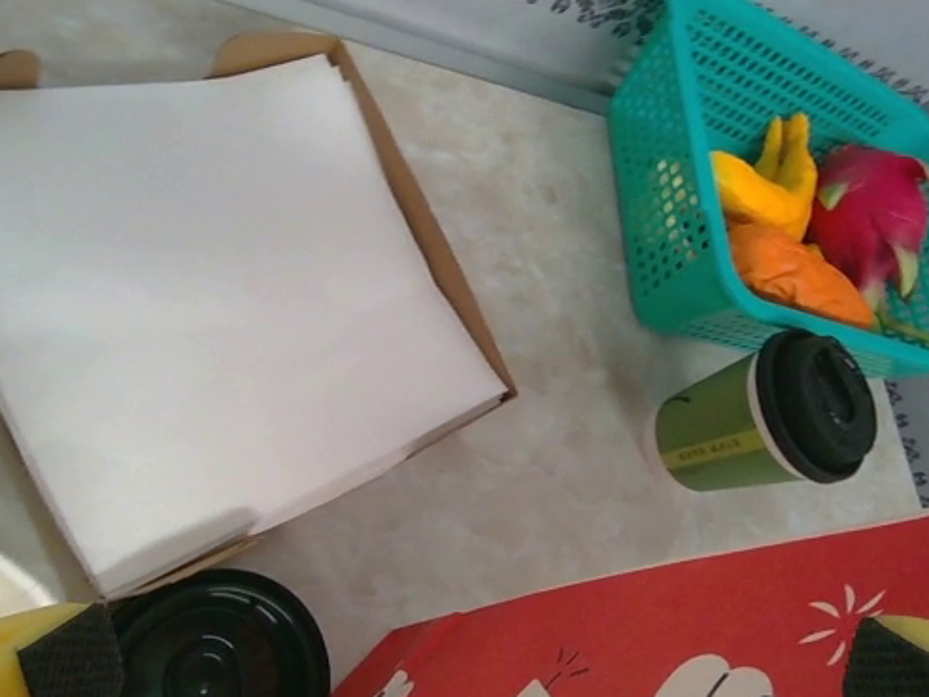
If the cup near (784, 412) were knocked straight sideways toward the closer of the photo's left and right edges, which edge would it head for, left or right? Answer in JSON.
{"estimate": "right"}
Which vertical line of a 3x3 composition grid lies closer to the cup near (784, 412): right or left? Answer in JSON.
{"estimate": "right"}
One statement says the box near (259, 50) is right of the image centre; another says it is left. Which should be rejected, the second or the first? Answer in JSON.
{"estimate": "the first"}
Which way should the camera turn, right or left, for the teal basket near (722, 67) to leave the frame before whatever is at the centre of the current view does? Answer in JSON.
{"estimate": "left"}
